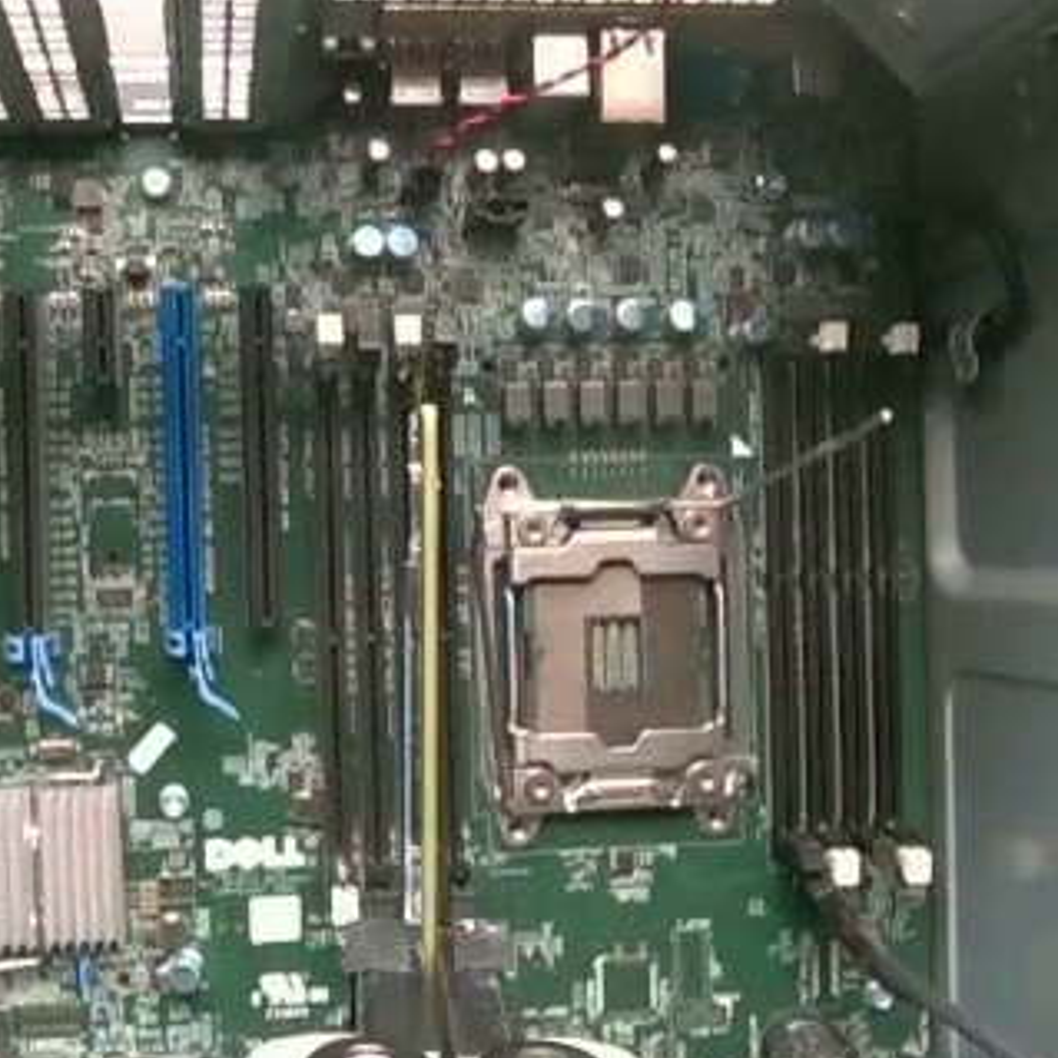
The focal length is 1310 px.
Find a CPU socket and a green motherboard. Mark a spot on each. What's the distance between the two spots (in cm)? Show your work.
CPU socket: pixel (611, 598), depth ≈ 35.7 cm
Green motherboard: pixel (154, 363), depth ≈ 34.9 cm
Gap in the image plane ≈ 13.9 cm
Depth gap = 35.7 − 34.9 = 0.8 cm
Straight-line distance = √(gap in the image plane² + depth gap²) = √(13.9² + 0.8²) = 13.9 cm
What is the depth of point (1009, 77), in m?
0.302
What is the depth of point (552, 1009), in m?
0.358
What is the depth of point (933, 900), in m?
0.367
